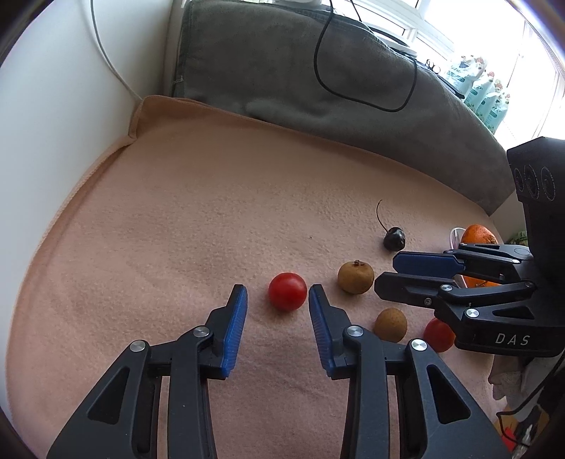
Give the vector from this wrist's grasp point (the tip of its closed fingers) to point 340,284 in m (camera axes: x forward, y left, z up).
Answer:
(0.028, -0.047, -0.003)

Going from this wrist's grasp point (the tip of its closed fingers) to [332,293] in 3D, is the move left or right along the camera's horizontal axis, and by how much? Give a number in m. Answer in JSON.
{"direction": "right", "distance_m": 0.041}

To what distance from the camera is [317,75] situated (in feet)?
0.722

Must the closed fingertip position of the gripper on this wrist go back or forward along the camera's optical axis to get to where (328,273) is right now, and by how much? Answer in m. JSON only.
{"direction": "forward", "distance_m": 0.038}

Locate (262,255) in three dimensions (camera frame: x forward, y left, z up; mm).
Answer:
(162, 12, -15)

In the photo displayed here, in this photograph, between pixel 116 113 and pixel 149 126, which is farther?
pixel 149 126

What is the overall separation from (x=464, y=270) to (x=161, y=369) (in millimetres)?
195

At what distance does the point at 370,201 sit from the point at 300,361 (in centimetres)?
20.4

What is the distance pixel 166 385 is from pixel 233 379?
40 millimetres

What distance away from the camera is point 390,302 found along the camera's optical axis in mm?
164

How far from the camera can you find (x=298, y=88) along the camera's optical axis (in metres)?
0.249

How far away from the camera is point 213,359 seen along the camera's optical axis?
0.226ft

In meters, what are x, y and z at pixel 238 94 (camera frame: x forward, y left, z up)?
(0.263, 0.058, 0.204)

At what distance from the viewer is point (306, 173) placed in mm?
247

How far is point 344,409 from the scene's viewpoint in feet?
0.326

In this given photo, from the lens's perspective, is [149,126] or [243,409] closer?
[243,409]

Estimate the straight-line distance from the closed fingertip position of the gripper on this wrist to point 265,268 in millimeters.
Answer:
29

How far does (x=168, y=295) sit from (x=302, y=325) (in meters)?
0.089

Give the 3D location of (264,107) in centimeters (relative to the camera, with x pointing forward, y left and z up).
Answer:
(27.4, 2.0, 18.2)

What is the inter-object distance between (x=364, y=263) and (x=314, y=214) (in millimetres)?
73

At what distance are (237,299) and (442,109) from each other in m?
0.390

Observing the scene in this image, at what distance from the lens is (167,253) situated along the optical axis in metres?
0.141

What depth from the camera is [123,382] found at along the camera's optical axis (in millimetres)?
48

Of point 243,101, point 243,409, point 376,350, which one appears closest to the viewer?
point 376,350

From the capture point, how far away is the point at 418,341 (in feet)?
0.210

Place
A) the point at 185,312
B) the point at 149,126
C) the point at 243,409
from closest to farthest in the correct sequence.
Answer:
the point at 243,409 → the point at 185,312 → the point at 149,126
